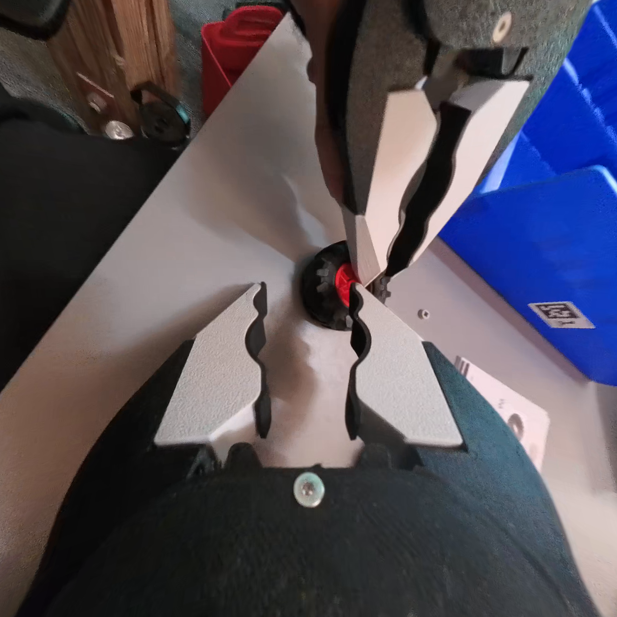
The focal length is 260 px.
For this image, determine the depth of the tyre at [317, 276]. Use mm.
Around 157 millimetres.

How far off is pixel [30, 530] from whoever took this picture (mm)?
Around 112 millimetres.

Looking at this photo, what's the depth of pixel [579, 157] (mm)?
Around 280 millimetres.

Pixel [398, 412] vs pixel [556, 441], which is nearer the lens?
Pixel [398, 412].

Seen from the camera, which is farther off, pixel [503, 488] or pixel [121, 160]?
Pixel [121, 160].

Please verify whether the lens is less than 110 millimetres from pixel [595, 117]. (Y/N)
N.

